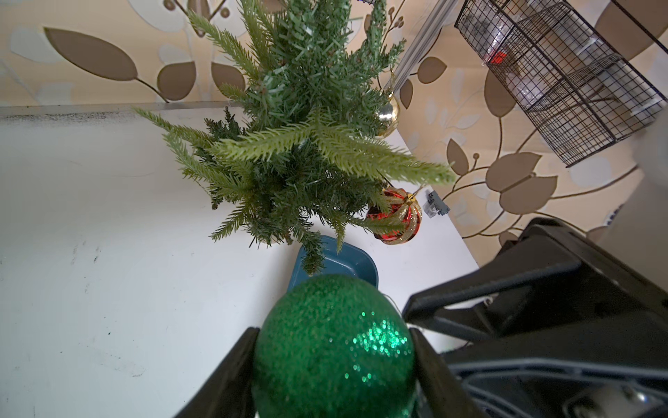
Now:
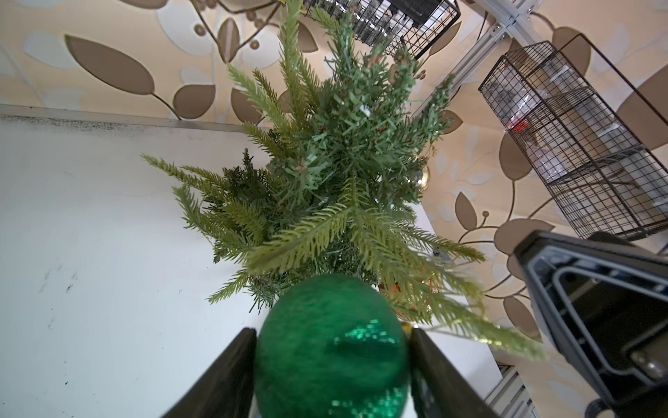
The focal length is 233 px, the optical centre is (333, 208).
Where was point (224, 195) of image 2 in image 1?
[210, 144]
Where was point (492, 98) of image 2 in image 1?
[468, 33]
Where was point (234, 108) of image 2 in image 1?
[216, 83]
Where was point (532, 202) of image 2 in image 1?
[519, 136]
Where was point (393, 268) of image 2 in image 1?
[348, 155]
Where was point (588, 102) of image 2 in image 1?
[565, 21]
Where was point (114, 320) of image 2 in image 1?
[140, 282]
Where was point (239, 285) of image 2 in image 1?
[237, 223]
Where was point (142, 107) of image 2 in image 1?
[129, 93]
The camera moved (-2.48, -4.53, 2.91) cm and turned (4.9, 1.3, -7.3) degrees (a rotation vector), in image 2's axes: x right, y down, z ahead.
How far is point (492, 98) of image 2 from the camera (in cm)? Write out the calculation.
Same point in image 1: (468, 33)
Lens distortion: small, but non-square pixels can throw off triangulation
Depth by eye ≈ 48.4 cm
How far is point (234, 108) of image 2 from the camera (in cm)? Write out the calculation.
Same point in image 1: (216, 83)
Lens distortion: small, but non-square pixels can throw off triangulation
Depth by eye ≈ 53.2 cm
